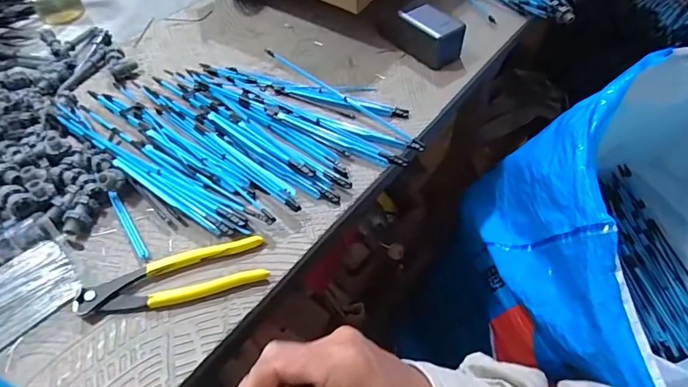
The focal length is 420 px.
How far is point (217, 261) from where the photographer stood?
40.0 cm

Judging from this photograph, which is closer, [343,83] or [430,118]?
[430,118]

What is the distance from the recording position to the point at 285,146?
1.535ft

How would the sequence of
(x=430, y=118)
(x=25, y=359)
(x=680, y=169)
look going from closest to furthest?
(x=25, y=359)
(x=430, y=118)
(x=680, y=169)

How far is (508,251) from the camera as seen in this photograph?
0.57 metres

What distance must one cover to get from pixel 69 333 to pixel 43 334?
2.2cm

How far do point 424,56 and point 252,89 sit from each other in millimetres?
231

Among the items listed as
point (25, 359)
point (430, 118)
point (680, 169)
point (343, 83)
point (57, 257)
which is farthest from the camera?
point (680, 169)

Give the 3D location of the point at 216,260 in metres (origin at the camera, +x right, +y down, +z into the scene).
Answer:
(-0.122, 0.065, 0.400)

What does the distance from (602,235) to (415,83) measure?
280 millimetres

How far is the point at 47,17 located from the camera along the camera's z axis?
0.64 meters

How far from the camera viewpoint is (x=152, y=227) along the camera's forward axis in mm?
426

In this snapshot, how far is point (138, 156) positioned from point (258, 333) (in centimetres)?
56.8

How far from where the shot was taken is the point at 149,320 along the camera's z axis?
14.43 inches

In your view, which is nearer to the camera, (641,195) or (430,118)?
(430,118)

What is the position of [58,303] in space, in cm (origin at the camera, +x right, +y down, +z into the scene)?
(-25.8, 9.9, 37.7)

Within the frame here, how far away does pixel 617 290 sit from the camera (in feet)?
1.36

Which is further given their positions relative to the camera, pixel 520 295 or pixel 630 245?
pixel 630 245

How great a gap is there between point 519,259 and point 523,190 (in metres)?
0.09

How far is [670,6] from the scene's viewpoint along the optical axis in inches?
41.17

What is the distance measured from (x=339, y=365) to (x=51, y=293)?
0.30 m

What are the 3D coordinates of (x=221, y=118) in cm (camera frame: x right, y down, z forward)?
(-14.8, -9.0, 50.2)

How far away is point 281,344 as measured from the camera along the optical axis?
233mm
